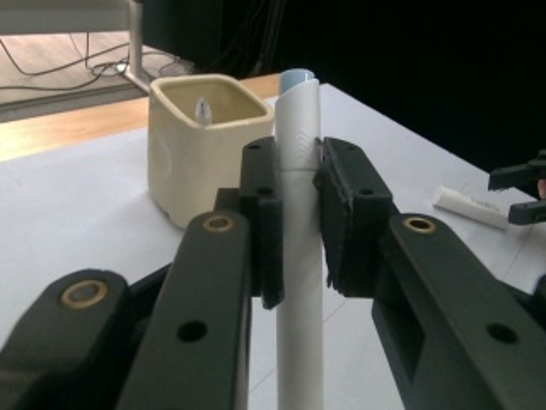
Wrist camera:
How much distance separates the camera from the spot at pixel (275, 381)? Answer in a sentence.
In this image, the depth of the spot at pixel (275, 381) is roughly 9.4 inches.
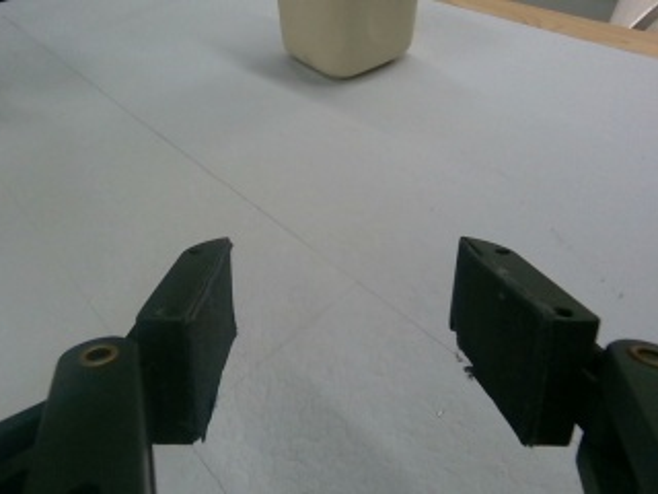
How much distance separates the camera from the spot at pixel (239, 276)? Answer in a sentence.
In this image, the depth of the spot at pixel (239, 276) is roughly 7.9 inches.
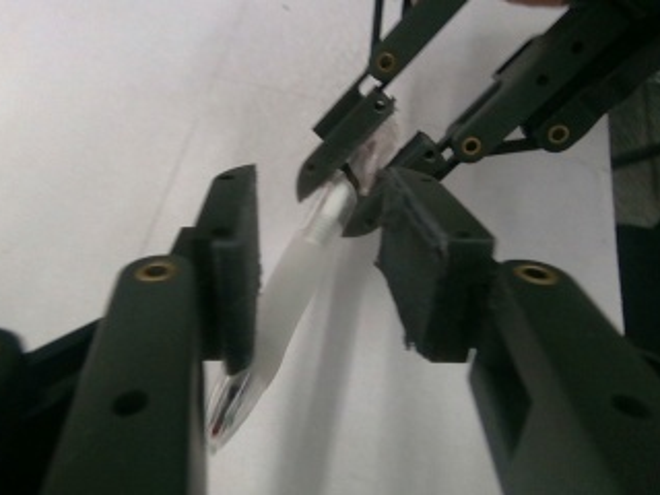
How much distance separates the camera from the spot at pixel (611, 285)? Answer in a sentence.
In this image, the depth of the spot at pixel (611, 285) is roughly 8.0 inches.
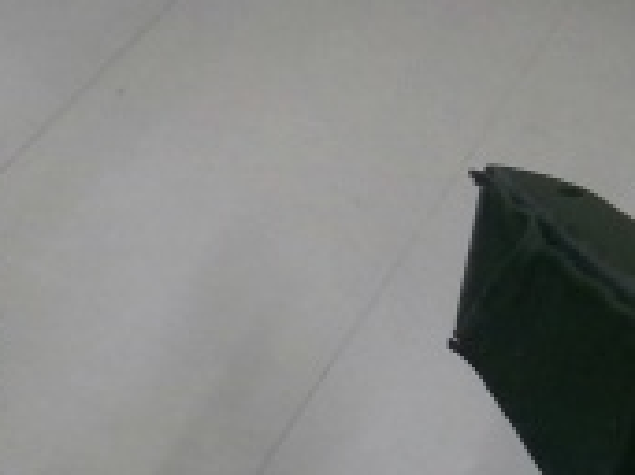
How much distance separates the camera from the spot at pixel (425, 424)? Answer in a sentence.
In this image, the depth of the spot at pixel (425, 424) is roughly 6.6 inches.
